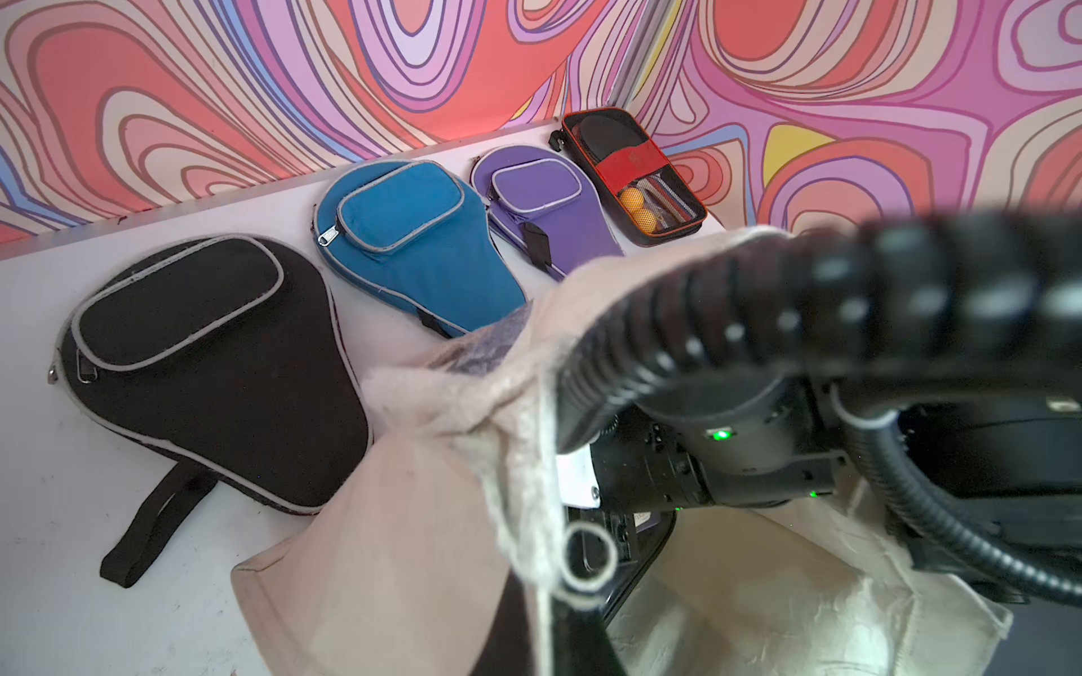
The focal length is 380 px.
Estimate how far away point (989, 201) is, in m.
0.481
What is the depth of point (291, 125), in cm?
46.0
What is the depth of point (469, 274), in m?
0.447
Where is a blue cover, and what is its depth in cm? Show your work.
Pixel: (400, 221)
Edges: (387, 302), (467, 185)
Apparent span = sqrt((467 - 387)^2 + (302 - 185)^2) = 142 px
Real span ≈ 17.4 cm
Distance from the camera = focal length * real span / apparent span = 380 * 17.4 / 142 = 46.6 cm
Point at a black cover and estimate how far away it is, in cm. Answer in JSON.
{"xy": [208, 367], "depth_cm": 32.1}
